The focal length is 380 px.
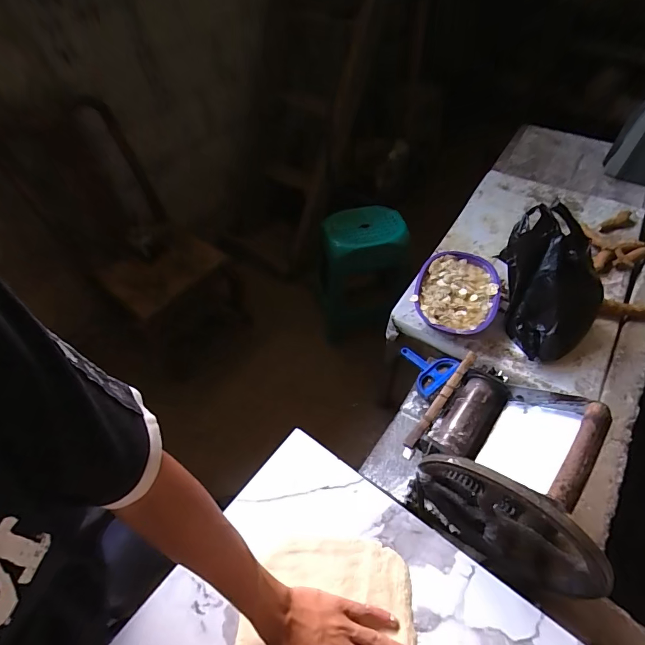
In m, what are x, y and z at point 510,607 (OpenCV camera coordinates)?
(0.240, 0.363, 0.487)

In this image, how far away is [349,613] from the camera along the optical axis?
46.6cm

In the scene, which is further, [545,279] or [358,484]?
[545,279]

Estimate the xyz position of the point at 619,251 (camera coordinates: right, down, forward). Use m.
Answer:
(0.934, -0.224, 1.200)

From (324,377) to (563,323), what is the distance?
111.8 centimetres

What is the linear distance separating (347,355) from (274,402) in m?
0.441

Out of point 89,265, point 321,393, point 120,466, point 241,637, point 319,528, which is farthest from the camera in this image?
point 321,393

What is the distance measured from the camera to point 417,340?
1111 mm

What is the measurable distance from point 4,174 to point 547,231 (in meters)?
1.628

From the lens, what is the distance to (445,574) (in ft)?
1.680

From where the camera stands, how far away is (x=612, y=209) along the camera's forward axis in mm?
1385

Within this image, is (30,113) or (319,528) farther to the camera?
(30,113)

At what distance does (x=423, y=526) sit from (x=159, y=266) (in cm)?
138.0

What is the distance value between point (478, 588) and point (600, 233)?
1.259 metres

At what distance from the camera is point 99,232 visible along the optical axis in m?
1.425

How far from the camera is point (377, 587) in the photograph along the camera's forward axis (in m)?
0.503

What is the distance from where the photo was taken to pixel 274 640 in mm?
440

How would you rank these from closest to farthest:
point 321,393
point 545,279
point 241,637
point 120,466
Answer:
point 120,466, point 241,637, point 545,279, point 321,393

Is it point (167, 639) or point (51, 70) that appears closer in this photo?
point (167, 639)

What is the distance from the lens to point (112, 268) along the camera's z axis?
145.3 cm

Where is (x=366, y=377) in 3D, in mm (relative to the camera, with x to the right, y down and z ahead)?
(202, 251, 1759)

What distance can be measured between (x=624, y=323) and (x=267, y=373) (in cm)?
144.6

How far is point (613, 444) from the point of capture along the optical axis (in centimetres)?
83.9
